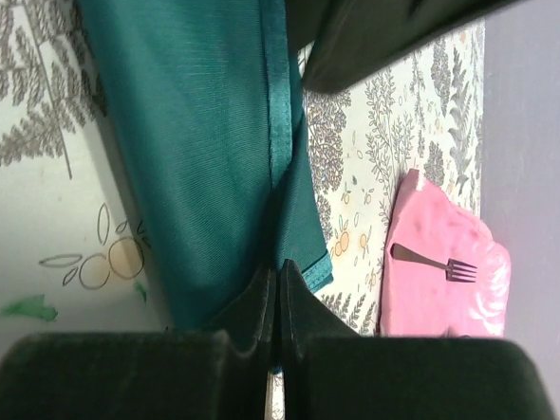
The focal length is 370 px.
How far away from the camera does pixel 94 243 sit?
103 millimetres

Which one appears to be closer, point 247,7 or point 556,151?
point 247,7

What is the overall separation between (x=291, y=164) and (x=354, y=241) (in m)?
0.093

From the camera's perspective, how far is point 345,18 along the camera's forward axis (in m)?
0.101

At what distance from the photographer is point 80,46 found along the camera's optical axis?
9.8 cm

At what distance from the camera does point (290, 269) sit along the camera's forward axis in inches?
5.04

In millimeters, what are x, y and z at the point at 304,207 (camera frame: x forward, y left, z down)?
(155, -10, -1)

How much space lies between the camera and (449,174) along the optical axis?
376 millimetres

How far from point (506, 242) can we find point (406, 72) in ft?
1.165

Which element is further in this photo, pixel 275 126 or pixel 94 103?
pixel 275 126

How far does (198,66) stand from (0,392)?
10.1 centimetres

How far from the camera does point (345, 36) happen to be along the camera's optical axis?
0.342ft

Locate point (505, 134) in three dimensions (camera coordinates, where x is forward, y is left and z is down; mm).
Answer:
(481, -293, -99)

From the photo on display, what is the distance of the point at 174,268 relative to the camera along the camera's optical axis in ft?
0.373

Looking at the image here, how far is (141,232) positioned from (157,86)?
4.3 cm

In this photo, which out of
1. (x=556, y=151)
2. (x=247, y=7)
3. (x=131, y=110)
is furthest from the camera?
(x=556, y=151)

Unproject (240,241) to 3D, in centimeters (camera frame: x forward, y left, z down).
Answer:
(13.2, 1.4, 1.1)

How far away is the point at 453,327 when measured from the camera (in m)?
0.397

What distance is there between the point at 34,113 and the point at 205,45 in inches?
2.01

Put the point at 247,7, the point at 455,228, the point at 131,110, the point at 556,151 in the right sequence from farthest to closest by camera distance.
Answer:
the point at 556,151
the point at 455,228
the point at 247,7
the point at 131,110

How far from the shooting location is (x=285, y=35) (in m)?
0.135

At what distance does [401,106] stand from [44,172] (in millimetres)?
236

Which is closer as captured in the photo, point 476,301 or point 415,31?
point 415,31
